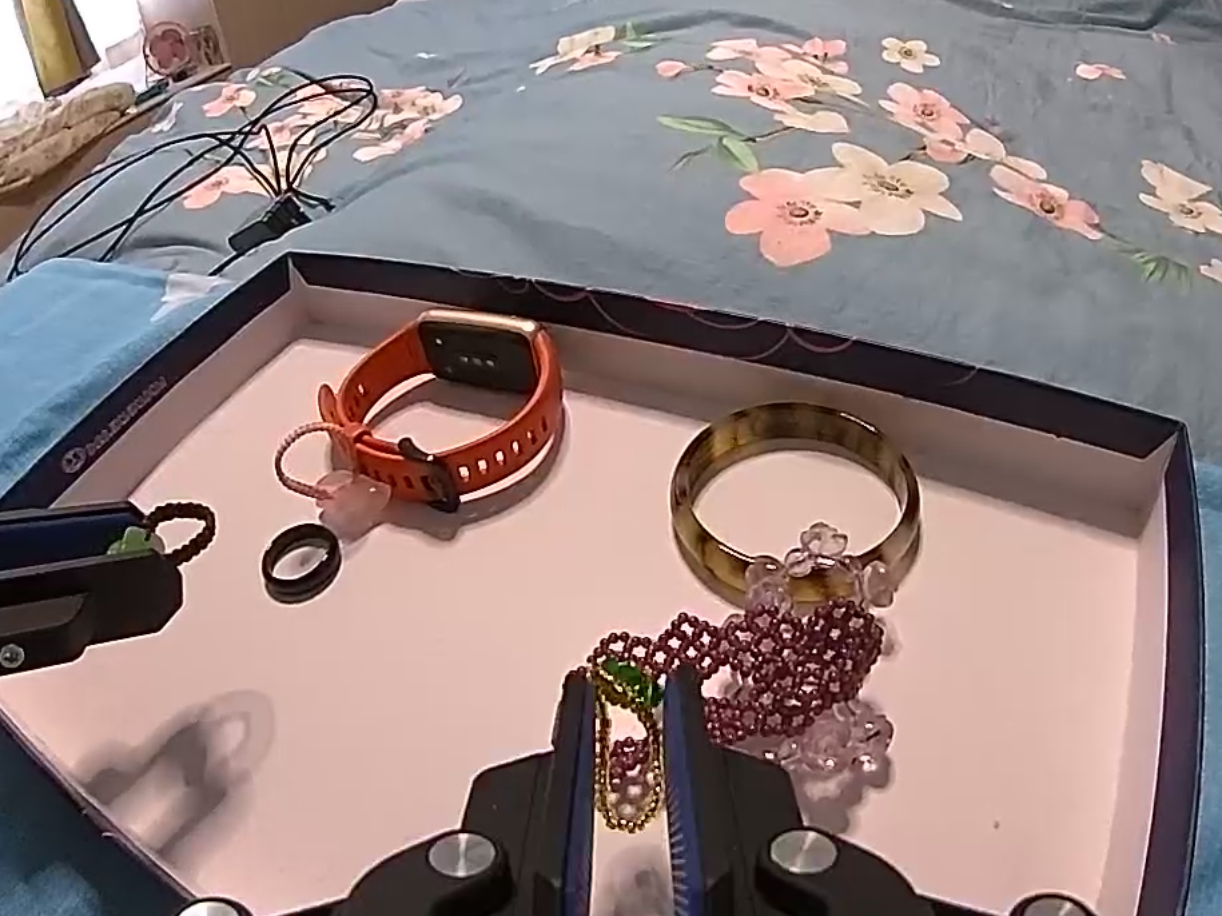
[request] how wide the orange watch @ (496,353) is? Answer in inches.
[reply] 2.5 inches
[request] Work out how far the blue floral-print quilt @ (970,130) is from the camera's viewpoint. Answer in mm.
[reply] 587 millimeters
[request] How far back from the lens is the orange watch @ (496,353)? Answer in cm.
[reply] 23.8 centimeters
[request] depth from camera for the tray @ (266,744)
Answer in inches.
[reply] 6.7 inches
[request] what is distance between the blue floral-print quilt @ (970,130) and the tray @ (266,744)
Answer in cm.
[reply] 66.3 centimeters
